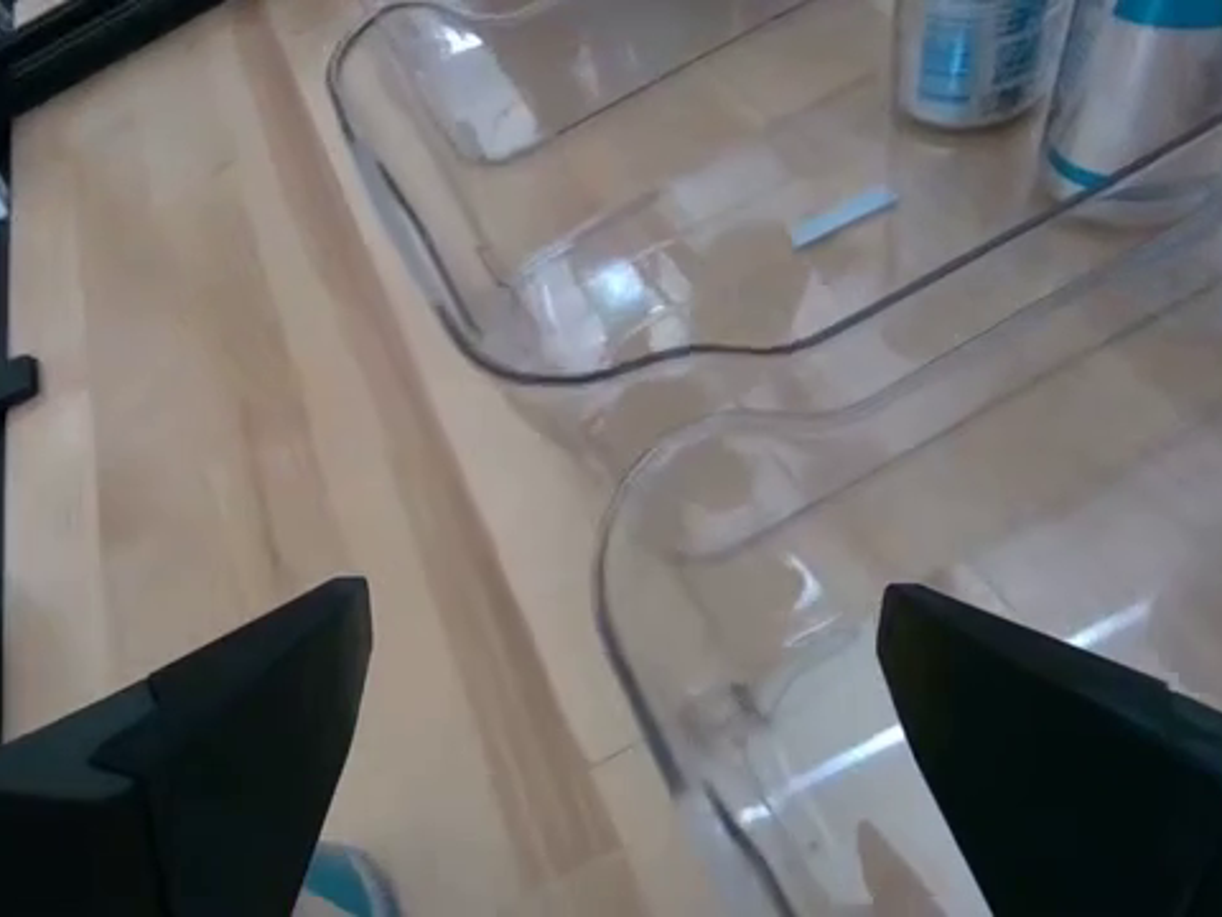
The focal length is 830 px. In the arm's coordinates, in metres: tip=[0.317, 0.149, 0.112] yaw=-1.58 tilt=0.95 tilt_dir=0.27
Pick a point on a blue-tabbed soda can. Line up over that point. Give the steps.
Blue-tabbed soda can: at (981, 47)
Where the gripper would land: (768, 766)
Gap right in the picture ≈ 0.097 m
Gap up in the picture ≈ 0.205 m
Picture right, in the arm's axes = (cos(yaw), sin(yaw)) = (cos(-1.58), sin(-1.58)) = (-0.009, -1.000)
Picture up, in the arm's axes = (-sin(yaw), cos(yaw)) = (1.000, -0.009)
Move = gap right × picture right + gap up × picture up = 0.097 × (-0.009, -1.000) + 0.205 × (1.000, -0.009) = (0.204, -0.099) m
Goal = tip + move = (0.317, 0.149) + (0.204, -0.099) = (0.521, 0.050) m
Distance to move = √(0.204² + (-0.099)²) = 0.227 m
Already lined up (within 0.02 m)? 0.227 ≥ 0.02, so no
